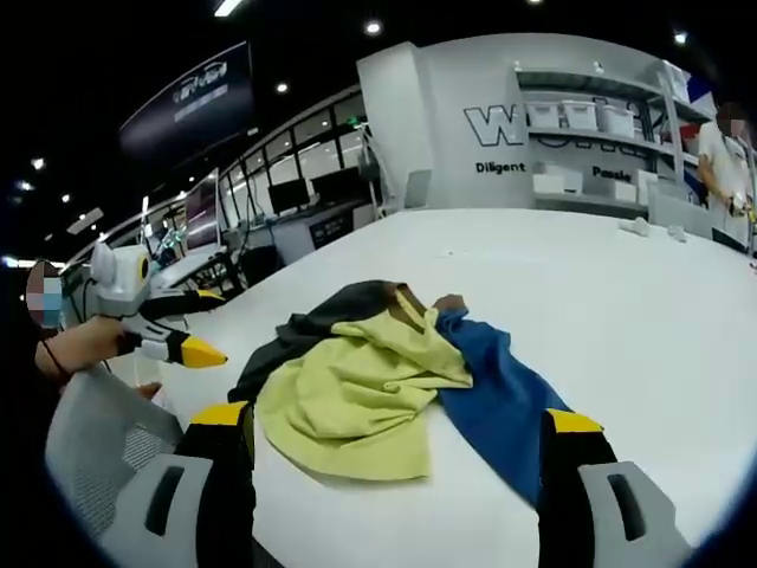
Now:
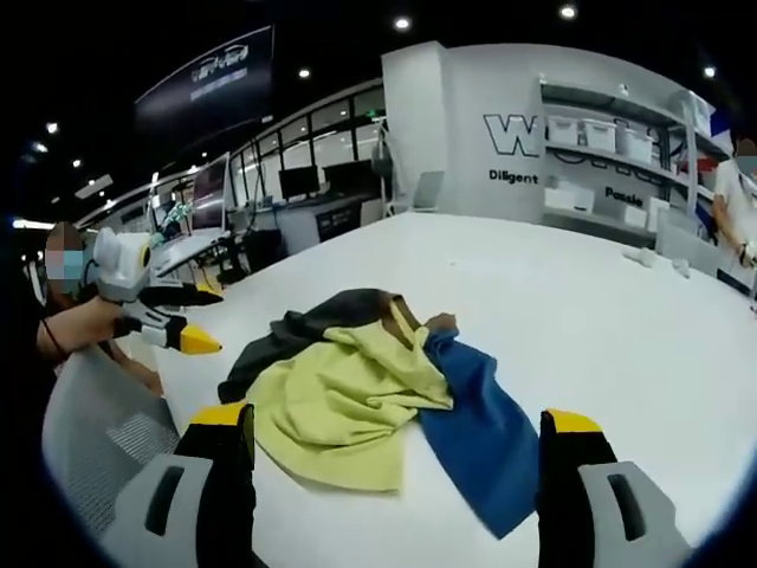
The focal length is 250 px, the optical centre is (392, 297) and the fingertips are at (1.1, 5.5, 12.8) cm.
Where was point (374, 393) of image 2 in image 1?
[390, 378]
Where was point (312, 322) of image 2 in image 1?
[318, 320]
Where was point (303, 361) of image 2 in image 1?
[313, 358]
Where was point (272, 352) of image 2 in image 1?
[280, 353]
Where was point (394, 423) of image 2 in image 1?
[414, 406]
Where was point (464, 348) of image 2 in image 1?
[475, 325]
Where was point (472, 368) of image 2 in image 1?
[486, 344]
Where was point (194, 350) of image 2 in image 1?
[199, 363]
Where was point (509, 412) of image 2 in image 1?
[531, 383]
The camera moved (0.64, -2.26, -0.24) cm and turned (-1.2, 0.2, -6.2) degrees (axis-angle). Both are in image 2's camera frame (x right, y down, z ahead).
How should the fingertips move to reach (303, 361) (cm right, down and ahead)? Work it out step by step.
Same point in image 1: (313, 358)
Lens distortion: too large to triangulate
Estimated depth ≈ 28.9 cm
Right of the camera ≈ -11.0 cm
Down from the camera ≈ 8.0 cm
From the fingertips = (right, down, depth) − fingertips = (-11.0, 8.0, 28.9) − (1.1, 5.5, 12.8) = (-12.1, 2.5, 16.1) cm
If I closed now, would that point be between the fingertips? no
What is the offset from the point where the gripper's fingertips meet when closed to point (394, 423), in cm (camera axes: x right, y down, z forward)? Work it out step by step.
Same point in image 1: (414, 406)
Lens distortion: too large to triangulate
Estimated depth ≈ 20.8 cm
Right of the camera ≈ 0.2 cm
Down from the camera ≈ 11.5 cm
From the fingertips = (right, down, depth) − fingertips = (0.2, 11.5, 20.8) − (1.1, 5.5, 12.8) = (-0.9, 6.0, 8.0) cm
If I closed now, would that point be between the fingertips? no
